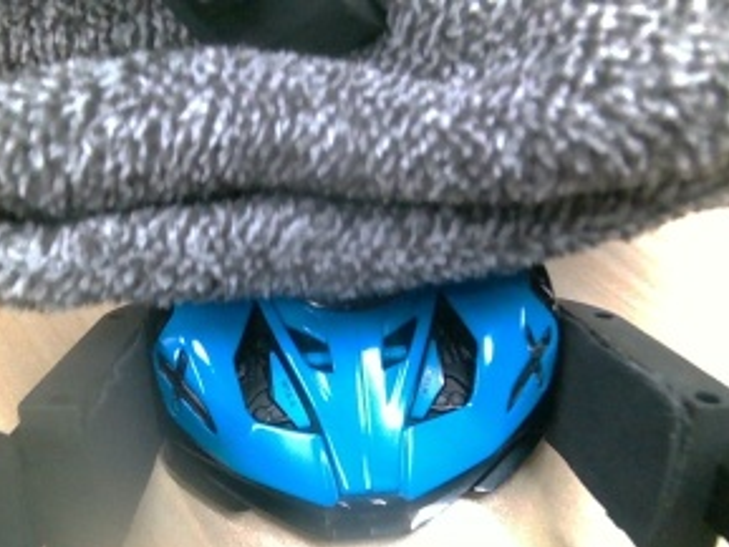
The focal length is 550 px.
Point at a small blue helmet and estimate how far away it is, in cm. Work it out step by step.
Position in the image: (354, 409)
Edge pixels: (174, 431), (542, 394)
Apparent size = √((542 − 174)² + (431 − 394)²) = 370 px
True size ≈ 5.9 cm
Depth = focal length × true size / apparent size = 550 × 5.9 / 370 = 8.8 cm
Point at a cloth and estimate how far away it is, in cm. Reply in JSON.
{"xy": [142, 167], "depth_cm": 5.4}
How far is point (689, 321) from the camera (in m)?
0.11
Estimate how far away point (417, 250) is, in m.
0.06
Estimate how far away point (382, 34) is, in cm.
6.5
